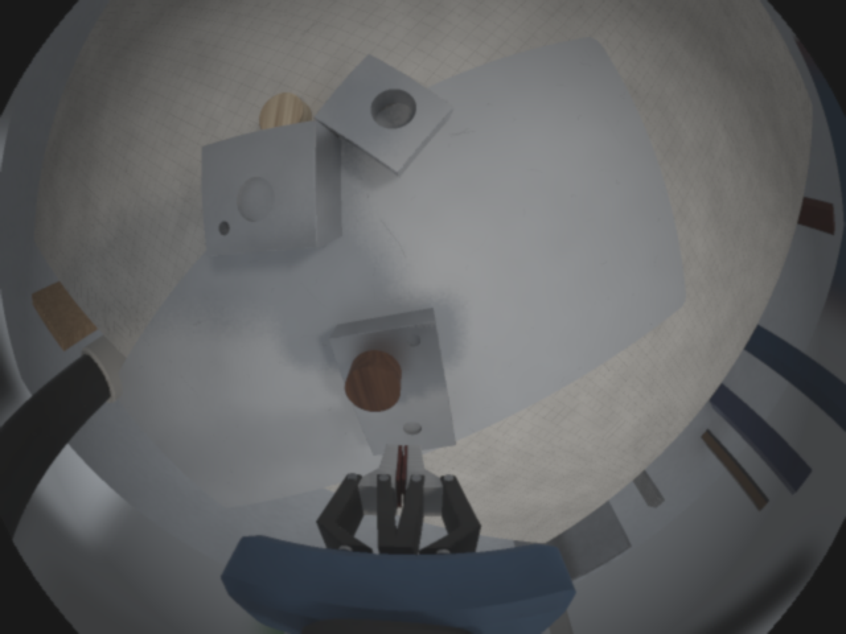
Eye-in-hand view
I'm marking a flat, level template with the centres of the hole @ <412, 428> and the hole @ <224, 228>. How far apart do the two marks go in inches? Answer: 7.6 inches
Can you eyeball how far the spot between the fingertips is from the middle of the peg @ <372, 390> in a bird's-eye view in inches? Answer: 1.2 inches
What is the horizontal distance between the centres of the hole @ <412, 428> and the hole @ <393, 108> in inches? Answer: 8.9 inches
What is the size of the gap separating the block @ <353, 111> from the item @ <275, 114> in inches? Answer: 0.5 inches
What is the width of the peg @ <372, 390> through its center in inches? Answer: 1.4 inches
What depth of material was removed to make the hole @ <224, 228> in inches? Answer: 0.3 inches
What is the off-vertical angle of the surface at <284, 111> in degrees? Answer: 90°
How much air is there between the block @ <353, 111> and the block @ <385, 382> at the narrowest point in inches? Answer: 3.7 inches
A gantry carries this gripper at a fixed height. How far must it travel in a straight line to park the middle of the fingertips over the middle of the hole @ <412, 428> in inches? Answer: 1.2 inches
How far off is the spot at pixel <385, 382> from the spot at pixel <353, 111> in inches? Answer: 6.5 inches
